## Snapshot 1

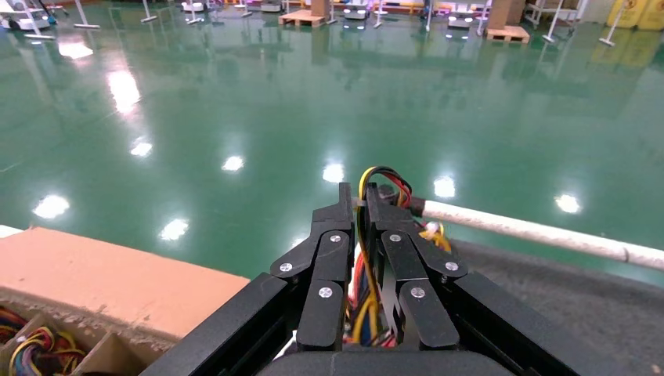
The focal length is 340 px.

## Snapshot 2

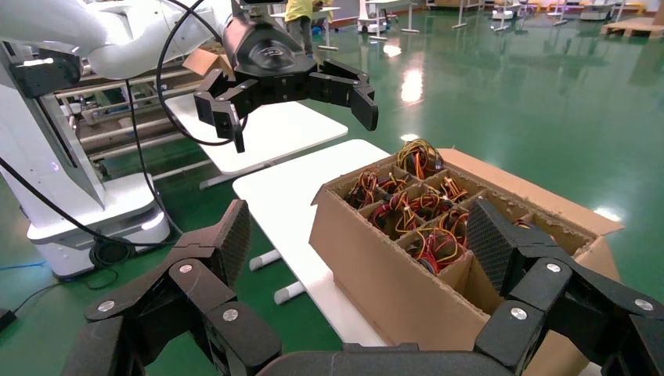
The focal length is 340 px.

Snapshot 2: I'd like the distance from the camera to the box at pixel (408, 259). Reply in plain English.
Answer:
Depth: 0.49 m.
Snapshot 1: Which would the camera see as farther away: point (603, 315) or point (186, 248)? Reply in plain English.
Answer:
Point (186, 248), I'd say.
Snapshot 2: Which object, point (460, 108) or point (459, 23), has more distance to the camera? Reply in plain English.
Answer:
Probably point (459, 23).
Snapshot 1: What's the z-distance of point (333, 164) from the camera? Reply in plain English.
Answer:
Roughly 2.41 m from the viewpoint.
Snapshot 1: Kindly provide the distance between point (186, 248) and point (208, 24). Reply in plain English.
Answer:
Approximately 6.03 m.
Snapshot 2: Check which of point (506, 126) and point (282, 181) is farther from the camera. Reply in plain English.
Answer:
The more distant is point (506, 126).
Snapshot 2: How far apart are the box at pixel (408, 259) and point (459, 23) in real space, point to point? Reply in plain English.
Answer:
I'd say 8.00 m.
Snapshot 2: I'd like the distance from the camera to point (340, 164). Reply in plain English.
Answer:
Around 1.25 m.
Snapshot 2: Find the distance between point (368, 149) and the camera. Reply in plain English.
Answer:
It's about 1.33 m away.
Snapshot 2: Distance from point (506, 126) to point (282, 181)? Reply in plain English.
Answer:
It comes to 2.47 m.
